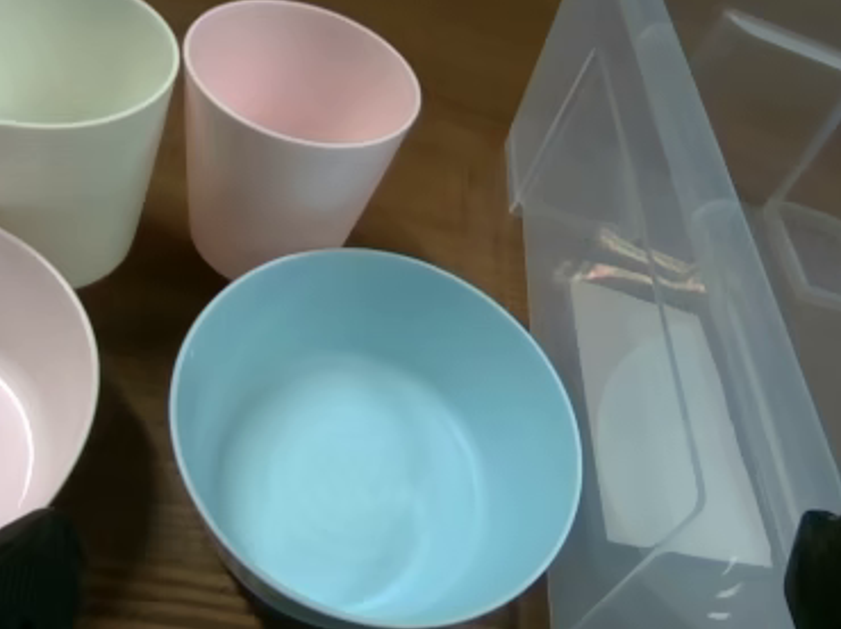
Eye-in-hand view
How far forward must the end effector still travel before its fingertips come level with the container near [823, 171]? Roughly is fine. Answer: approx. 34 centimetres
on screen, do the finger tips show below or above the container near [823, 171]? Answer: below
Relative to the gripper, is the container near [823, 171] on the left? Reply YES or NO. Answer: NO
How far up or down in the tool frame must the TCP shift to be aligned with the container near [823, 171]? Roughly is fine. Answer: 6 centimetres down
